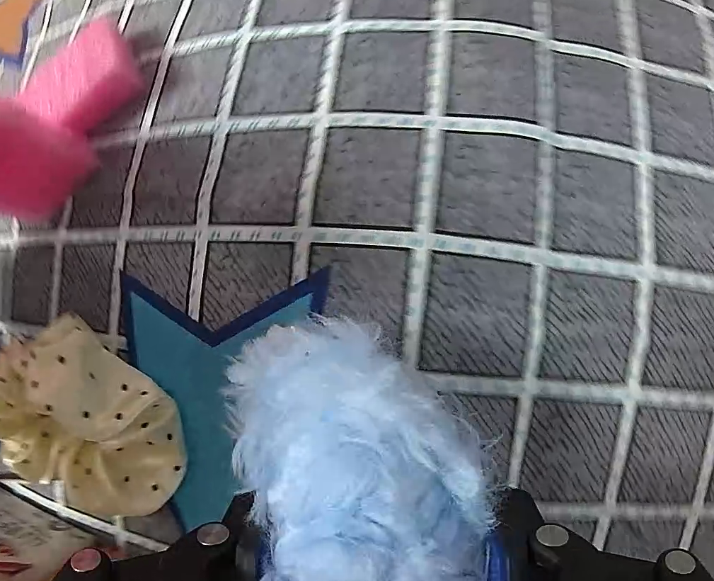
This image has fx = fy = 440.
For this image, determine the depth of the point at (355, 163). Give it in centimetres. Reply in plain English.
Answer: Seen from the camera, the point at (355, 163) lies at a depth of 14.2 centimetres.
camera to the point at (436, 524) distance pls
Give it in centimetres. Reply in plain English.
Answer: In this image, the depth of the point at (436, 524) is roughly 7.9 centimetres.
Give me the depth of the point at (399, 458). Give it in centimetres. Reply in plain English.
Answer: The camera is separated from the point at (399, 458) by 8.3 centimetres.
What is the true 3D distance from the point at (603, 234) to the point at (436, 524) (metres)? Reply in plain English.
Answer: Taking depth into account, the point at (603, 234) and the point at (436, 524) are 0.105 metres apart.
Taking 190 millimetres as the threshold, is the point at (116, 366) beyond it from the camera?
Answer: no
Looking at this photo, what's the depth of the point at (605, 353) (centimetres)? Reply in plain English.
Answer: The point at (605, 353) is at a depth of 12.4 centimetres.
